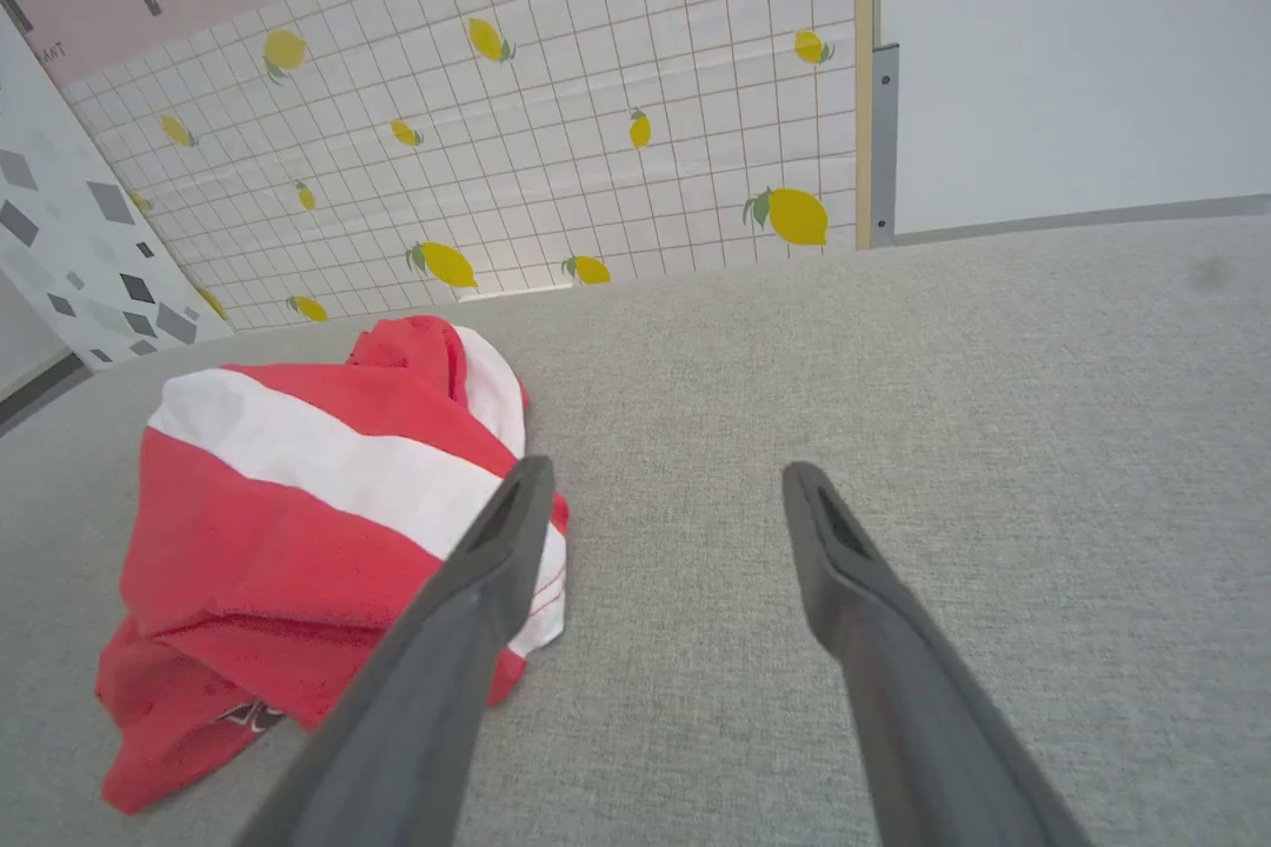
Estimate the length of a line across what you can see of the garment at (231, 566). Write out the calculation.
True size ≈ 20.7 cm
Opposite edges: (114, 720), (423, 317)
Size in the image = √((423 - 114)² + (720 - 317)²) = 508 px
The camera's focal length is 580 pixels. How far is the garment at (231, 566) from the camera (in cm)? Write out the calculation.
Distance from the camera = focal length · true size / size in the image = 580 · 20.7 / 508 = 23.6 cm
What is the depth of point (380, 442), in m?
0.225
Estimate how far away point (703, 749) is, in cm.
15.9
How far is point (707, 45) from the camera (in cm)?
71.9
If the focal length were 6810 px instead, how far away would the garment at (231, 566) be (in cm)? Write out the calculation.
Distance from the camera = focal length · true size / size in the image = 6810 · 20.7 / 508 = 277.5 cm
